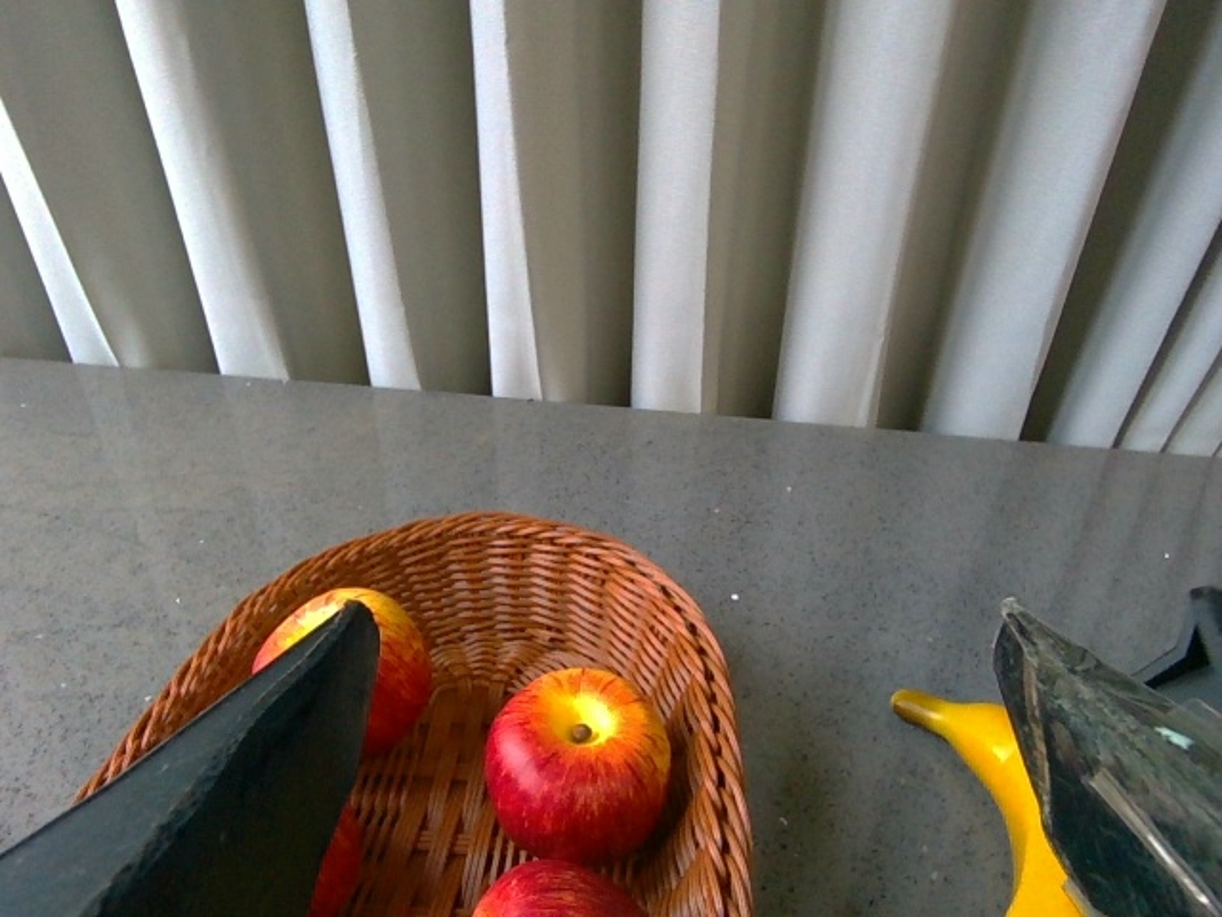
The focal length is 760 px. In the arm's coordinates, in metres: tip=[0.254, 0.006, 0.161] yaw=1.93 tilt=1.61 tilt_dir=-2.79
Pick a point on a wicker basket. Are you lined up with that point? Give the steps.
Wicker basket: at (516, 597)
Spot straight below the gripper: below the image
Gap right in the image ≈ -0.052 m
Gap up in the image ≈ 0.259 m
Image right, in the arm's axes = (cos(yaw), sin(yaw)) = (cos(1.93), sin(1.93)) = (-0.352, 0.936)
Image up, in the arm's axes = (-sin(yaw), cos(yaw)) = (-0.936, -0.352)
Move = gap right × image right + gap up × image up = -0.052 × (-0.352, 0.936) + 0.259 × (-0.936, -0.352) = (-0.224, -0.140) m
New position = tip + move = (0.254, 0.006) + (-0.224, -0.140) = (0.030, -0.134) m
Length of the move = √((-0.224)² + (-0.140)²) = 0.264 m
Lined up (within 0.02 m)? 0.264 ≥ 0.02, so no
